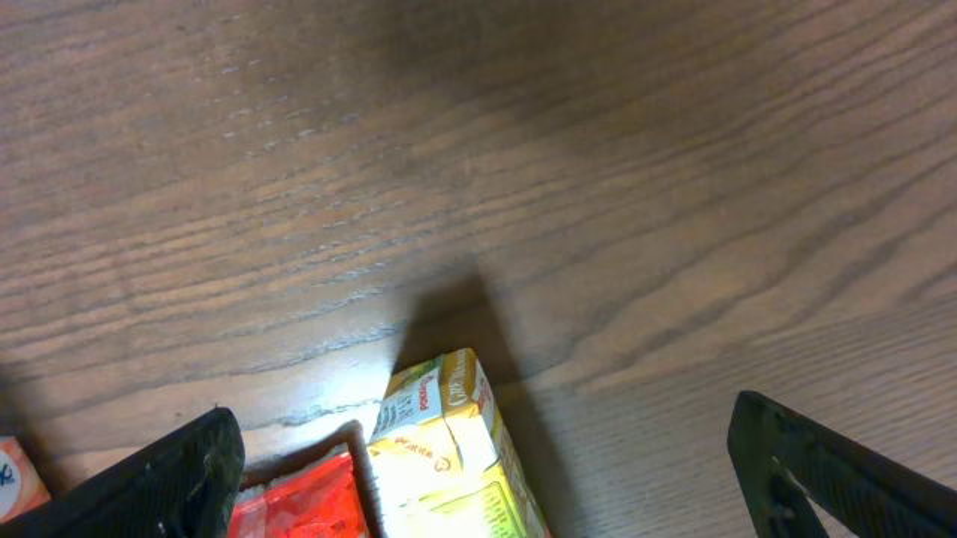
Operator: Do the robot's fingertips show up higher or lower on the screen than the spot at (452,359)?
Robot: Lower.
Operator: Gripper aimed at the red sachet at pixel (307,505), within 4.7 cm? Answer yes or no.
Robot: No.
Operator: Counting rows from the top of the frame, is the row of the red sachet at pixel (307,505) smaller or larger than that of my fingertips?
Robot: Larger.
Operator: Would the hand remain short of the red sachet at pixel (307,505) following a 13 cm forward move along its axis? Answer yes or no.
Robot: No.
